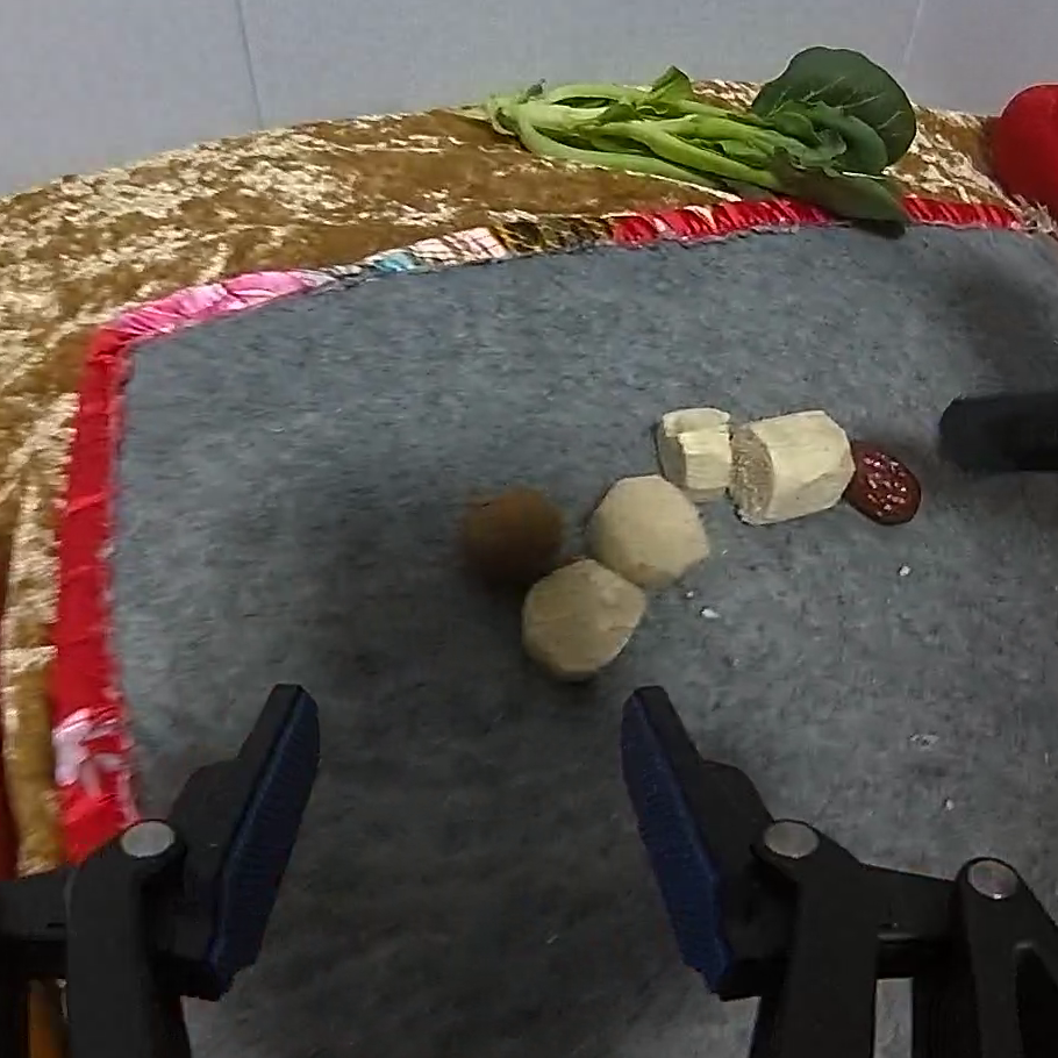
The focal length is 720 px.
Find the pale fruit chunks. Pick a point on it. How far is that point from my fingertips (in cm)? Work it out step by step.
Where the fingertips would meet: pixel (469, 703), depth: about 13.1 cm
Pale fruit chunks: pixel (647, 530), depth: about 15.9 cm
Ahead = object depth - fingertip depth = 15.9 - 13.1 = 2.8 cm
Right of the fingertips: about 4.0 cm
Down from the fingertips: about -3.1 cm
Total distance = sqrt(ahead^2 + right^2 + down^2) = sqrt(2.8^2 + 4.0^2 + (-3.1)^2) = 5.8 cm
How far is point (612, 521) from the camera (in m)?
0.16
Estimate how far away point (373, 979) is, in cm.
11.4
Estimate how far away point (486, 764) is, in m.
0.14
